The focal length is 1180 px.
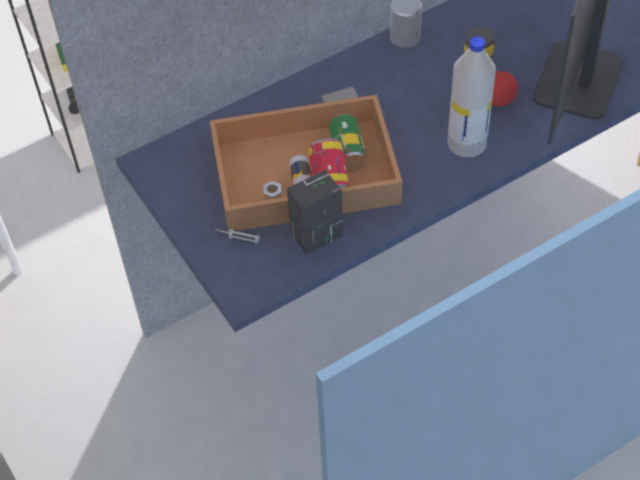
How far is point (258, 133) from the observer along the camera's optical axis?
266.5 centimetres

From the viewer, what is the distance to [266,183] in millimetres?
2599

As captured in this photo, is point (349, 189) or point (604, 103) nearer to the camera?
point (349, 189)

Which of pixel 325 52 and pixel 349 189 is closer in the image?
pixel 349 189

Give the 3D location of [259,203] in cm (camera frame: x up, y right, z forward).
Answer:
(7.7, -12.7, 247.3)

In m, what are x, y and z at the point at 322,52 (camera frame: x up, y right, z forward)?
(0.483, 0.006, 3.030)

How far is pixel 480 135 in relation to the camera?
8.465 feet

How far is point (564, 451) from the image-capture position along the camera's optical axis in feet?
9.718

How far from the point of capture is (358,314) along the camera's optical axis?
3.513 m

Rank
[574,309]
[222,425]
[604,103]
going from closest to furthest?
[574,309] < [604,103] < [222,425]

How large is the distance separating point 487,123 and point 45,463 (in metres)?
1.580

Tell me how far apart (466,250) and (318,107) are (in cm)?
115.4

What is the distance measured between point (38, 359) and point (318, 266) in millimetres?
1321

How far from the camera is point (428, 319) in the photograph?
79.00 inches

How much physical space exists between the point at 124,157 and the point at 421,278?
1228 mm

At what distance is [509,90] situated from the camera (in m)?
2.664

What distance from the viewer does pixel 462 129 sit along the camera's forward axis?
256.2cm
